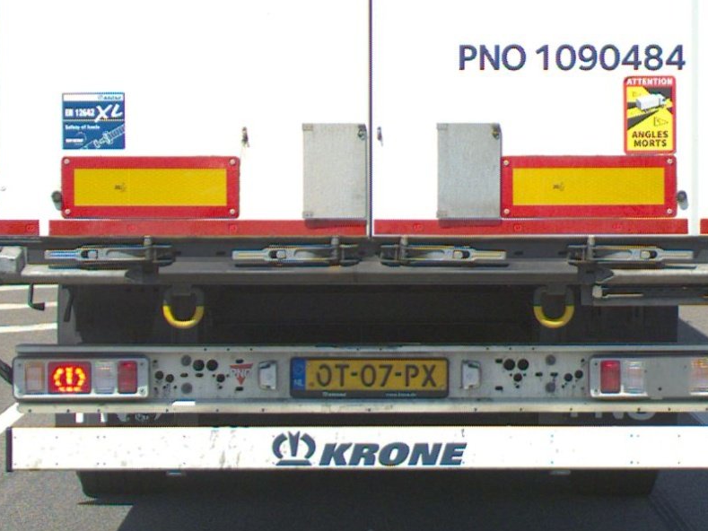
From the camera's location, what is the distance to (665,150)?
399 inches

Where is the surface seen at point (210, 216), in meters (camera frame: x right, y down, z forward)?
(-0.46, -0.16, 9.82)

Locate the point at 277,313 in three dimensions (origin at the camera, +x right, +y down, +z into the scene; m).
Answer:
(-0.29, 0.18, 11.79)

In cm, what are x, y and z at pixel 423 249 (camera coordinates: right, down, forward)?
(22, -5, 993)

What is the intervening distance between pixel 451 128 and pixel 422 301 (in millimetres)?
1730

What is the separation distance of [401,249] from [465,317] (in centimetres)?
192

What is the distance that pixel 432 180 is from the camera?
1018cm

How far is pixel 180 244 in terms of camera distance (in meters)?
9.78

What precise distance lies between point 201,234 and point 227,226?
10 centimetres

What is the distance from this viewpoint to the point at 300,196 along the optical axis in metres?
10.2

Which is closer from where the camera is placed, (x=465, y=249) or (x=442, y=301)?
(x=465, y=249)

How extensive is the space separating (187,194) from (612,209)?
1358 millimetres

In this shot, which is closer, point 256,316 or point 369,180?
point 369,180

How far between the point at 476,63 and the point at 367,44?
43 cm

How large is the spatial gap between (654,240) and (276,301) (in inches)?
92.3

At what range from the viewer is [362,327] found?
38.9ft

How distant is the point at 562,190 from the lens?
9.78 meters

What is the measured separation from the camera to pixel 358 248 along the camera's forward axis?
32.5 ft

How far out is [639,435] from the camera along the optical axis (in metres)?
12.2

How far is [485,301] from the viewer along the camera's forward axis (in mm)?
11747
